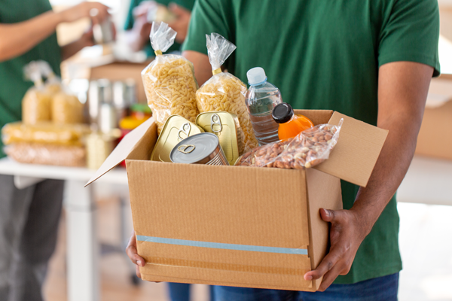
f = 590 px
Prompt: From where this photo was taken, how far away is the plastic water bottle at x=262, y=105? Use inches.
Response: 44.7 inches

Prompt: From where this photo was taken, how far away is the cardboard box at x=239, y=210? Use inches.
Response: 39.0 inches

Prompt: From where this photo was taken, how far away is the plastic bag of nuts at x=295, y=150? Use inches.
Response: 37.9 inches

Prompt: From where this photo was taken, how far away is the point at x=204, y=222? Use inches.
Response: 39.7 inches

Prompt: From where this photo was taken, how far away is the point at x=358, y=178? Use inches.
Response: 37.9 inches

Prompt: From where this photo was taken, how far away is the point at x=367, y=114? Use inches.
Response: 53.6 inches

